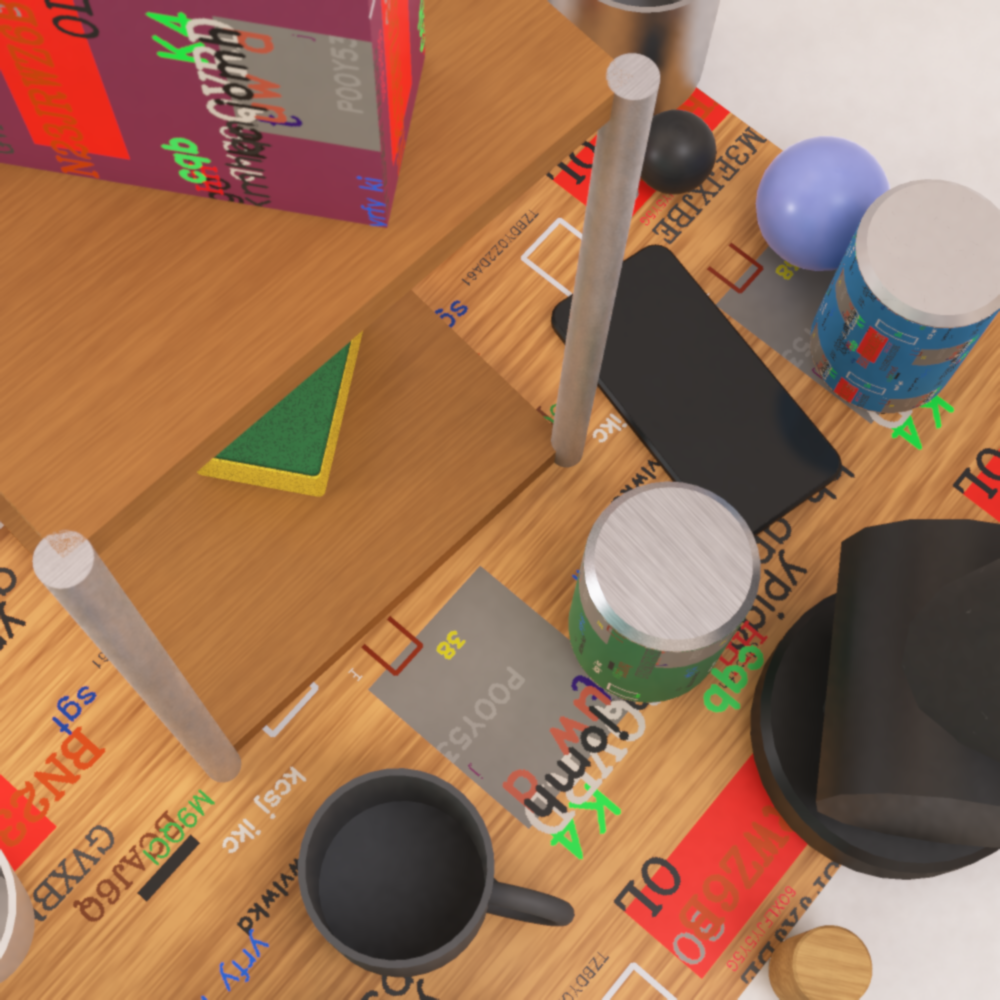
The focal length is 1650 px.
depth reading for the ball at (817,199) (inches) = 31.4
the can at (909,296) distance from viewpoint (inches) = 28.7
farther target (the surface at (666,904), the surface at (860,731)) = surface at (666,904)
lens-to-surface at (423,756) distance (inches) = 30.2
distance from camera to the surface at (835,266) (inches) = 32.3
sensor-to-surface at (898,923) distance (inches) = 29.5
the surface at (364,726) depth value (inches) = 30.4
depth reading for the surface at (105,555) (inches) = 30.7
